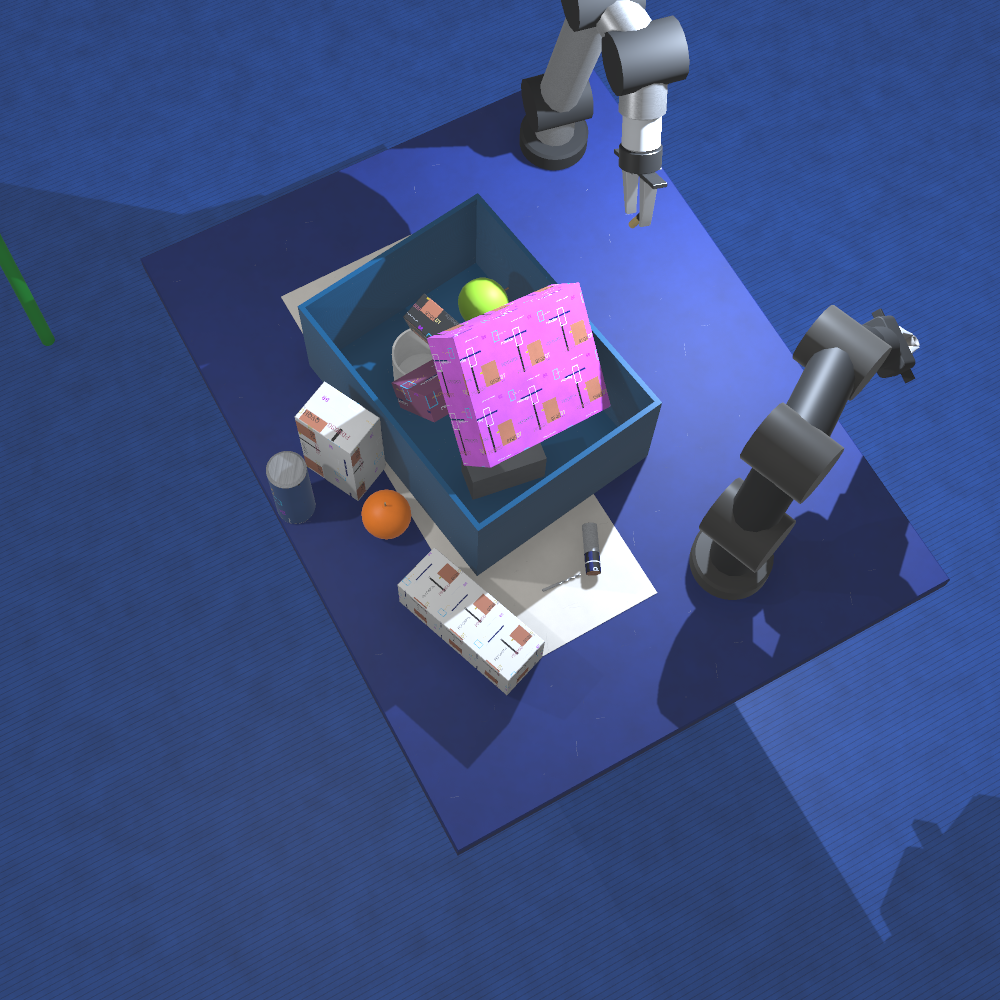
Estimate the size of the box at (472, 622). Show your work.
Physical size ≈ 20.0 cm
Edges: (413, 570), (528, 671)
Size in pixels = sqrt((528 - 413)^2 + (671 - 570)^2) = 153 px
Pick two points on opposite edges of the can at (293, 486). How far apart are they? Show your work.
Physical size ≈ 4.9 cm
Edges: (272, 492), (309, 482)
Size in pixels = sqrt((309 - 272)^2 + (492 - 482)^2) = 38 px
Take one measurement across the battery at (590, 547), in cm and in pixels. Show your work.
Physical size ≈ 7.3 cm
Edges: (589, 523), (593, 575)
Size in pixels = sqrt((593 - 589)^2 + (575 - 523)^2) = 52 px
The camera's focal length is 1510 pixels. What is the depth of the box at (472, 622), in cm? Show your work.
Distance = focal length * physical size / size in pixels = 1510 * 20.0 / 153 = 197.4 cm
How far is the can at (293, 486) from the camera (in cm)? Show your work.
Distance = focal length * physical size / size in pixels = 1510 * 4.9 / 38 = 194.7 cm
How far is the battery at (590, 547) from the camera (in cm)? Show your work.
Distance = focal length * physical size / size in pixels = 1510 * 7.3 / 52 = 212.0 cm
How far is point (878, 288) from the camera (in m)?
3.309
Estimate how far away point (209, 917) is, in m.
2.773
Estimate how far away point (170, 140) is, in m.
3.414
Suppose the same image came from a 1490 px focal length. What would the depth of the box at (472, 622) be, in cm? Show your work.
Distance = focal length * physical size / size in pixels = 1490 * 20.0 / 153 = 194.8 cm
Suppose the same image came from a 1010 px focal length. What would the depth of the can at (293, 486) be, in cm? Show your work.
Distance = focal length * physical size / size in pixels = 1010 * 4.9 / 38 = 130.2 cm
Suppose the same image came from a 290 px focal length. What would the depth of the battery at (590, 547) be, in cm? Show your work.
Distance = focal length * physical size / size in pixels = 290 * 7.3 / 52 = 40.7 cm
